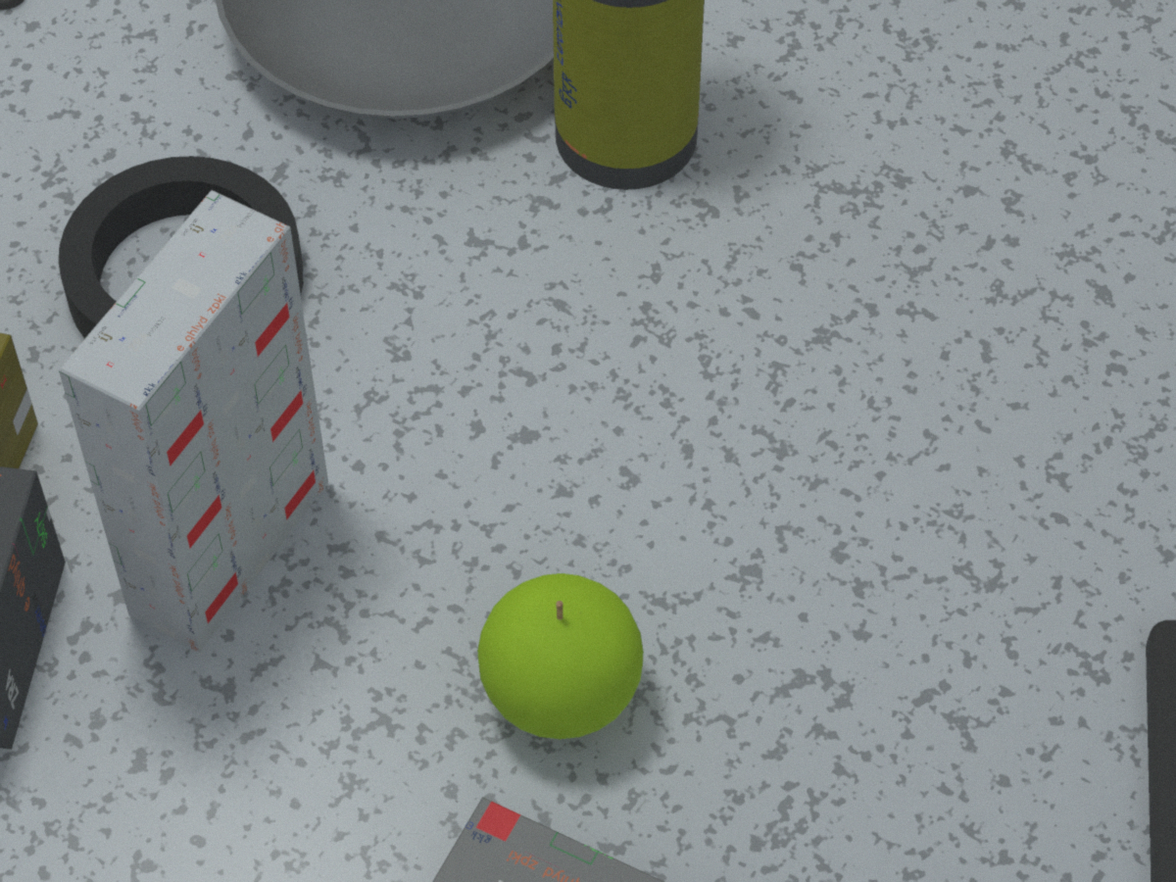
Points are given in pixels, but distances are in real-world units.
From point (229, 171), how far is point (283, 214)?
3.6 cm

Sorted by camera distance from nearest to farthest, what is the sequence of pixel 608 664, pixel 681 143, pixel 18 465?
1. pixel 608 664
2. pixel 18 465
3. pixel 681 143

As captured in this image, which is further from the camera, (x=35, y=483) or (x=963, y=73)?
(x=963, y=73)

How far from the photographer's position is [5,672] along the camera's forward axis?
39.85 inches

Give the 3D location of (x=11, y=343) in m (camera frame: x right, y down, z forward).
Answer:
(-0.235, -0.040, 1.070)

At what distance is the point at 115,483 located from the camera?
3.198 feet

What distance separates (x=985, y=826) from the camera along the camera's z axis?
1014 mm

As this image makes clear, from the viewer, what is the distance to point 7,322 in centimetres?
115.2

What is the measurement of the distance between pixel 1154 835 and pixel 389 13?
1.750 ft

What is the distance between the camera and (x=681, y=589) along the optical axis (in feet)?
3.52

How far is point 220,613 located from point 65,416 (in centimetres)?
12.7

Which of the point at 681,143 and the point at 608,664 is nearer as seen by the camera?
the point at 608,664

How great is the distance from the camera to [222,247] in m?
0.96

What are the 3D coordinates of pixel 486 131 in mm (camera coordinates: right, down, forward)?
(-47, -143, 1214)

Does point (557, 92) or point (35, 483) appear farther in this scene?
point (557, 92)

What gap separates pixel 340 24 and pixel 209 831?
421 millimetres

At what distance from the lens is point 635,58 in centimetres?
112.1

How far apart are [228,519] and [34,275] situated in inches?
8.03

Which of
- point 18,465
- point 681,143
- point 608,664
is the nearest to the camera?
point 608,664

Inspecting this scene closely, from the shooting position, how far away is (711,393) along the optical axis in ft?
3.71

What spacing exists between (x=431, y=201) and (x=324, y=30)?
4.51 inches

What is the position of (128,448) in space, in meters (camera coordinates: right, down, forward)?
(-0.165, 0.003, 0.945)

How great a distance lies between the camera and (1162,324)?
115.0 cm
